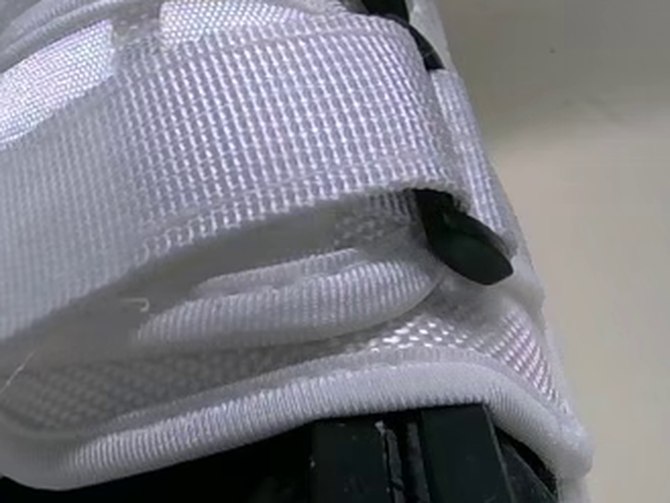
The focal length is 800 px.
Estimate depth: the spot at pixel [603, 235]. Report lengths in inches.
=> about 5.3in
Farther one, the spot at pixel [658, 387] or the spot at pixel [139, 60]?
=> the spot at pixel [658, 387]
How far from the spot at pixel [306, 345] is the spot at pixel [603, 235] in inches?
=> about 3.0in
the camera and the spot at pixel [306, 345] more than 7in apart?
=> no
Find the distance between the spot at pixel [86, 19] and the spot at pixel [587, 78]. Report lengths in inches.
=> about 4.2in
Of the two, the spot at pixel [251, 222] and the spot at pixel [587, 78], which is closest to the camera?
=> the spot at pixel [251, 222]
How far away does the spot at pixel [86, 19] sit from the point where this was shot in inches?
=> about 3.8in
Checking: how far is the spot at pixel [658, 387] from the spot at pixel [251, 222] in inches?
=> about 2.8in
